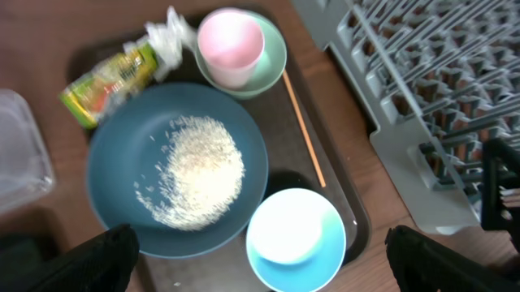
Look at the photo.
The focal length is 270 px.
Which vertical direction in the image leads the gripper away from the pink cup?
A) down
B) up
A

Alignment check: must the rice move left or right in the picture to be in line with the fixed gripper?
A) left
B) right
B

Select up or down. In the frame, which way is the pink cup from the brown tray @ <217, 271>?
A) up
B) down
A

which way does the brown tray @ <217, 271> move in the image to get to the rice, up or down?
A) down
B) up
B

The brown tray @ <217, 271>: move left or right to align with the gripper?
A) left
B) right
B

